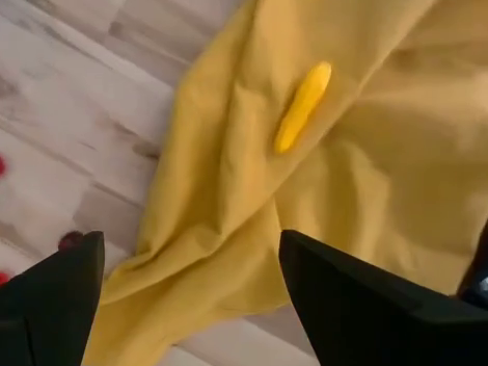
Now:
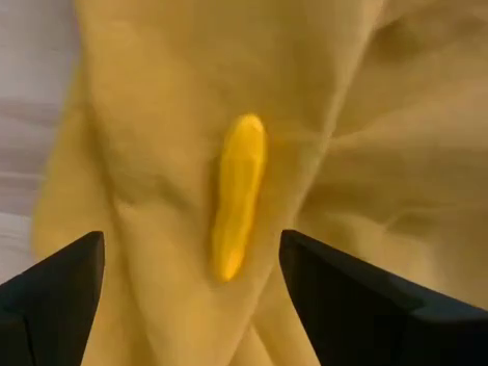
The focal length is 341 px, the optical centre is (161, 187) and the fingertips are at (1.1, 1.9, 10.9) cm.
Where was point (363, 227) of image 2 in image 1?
[358, 157]
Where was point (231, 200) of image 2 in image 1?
[301, 102]
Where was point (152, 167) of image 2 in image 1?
[266, 70]
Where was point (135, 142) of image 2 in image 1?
[265, 53]
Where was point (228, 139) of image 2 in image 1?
[313, 71]
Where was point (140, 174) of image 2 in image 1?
[258, 71]
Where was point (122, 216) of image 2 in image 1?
[235, 92]
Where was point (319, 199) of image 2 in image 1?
[338, 134]
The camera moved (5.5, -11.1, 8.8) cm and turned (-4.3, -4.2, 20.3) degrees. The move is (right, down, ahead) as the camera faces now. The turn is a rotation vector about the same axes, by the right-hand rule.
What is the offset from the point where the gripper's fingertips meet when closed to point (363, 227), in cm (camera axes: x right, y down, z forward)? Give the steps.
Match in image 1: (358, 157)
Lens distortion: small
Corrected for the turn = (358, 157) rotated by (4.3, 4.2, -20.3) degrees = (367, 54)
Parallax in y = 54 - 227 = -173 px
Pixels from centre = 54 - 187 = -133 px
Depth = (focal length * move down - pixels from centre * move ahead) / parallax = (341 * (-11.1) - (-133) * 8.8) / (-173) = (-3785.1 - (-1170.4)) / (-173) = -2614.7 / (-173) = 15.1 cm
Right of the camera = (x - centre x) * depth / focal length = (363 - 161) * 15.1 / 341 = 8.9 cm
Down from the camera = (y - centre y) * depth / focal length = (227 - 187) * 15.1 / 341 = 1.8 cm
From the fingertips = (right, down, depth) - fingertips = (8.9, 1.8, 15.1) - (1.1, 1.9, 10.9) = (7.8, -0.1, 4.2) cm
Is that point where the fingertips would close? no
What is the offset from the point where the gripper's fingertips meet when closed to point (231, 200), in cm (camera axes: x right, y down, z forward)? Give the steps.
Match in image 1: (301, 102)
Lens distortion: small
Corrected for the turn = (301, 102) rotated by (4.3, 4.2, -20.3) degrees = (289, 21)
Parallax in y = 21 - 200 = -179 px
Pixels from centre = 21 - 187 = -166 px
Depth = (focal length * move down - pixels from centre * move ahead) / parallax = (341 * (-11.1) - (-166) * 8.8) / (-179) = (-3785.1 - (-1460.8)) / (-179) = -2324.3 / (-179) = 13.0 cm
Right of the camera = (x - centre x) * depth / focal length = (231 - 161) * 13.0 / 341 = 2.7 cm
Down from the camera = (y - centre y) * depth / focal length = (200 - 187) * 13.0 / 341 = 0.5 cm
From the fingertips = (right, down, depth) - fingertips = (2.7, 0.5, 13.0) - (1.1, 1.9, 10.9) = (1.6, -1.4, 2.1) cm
Is that point where the fingertips would close? no
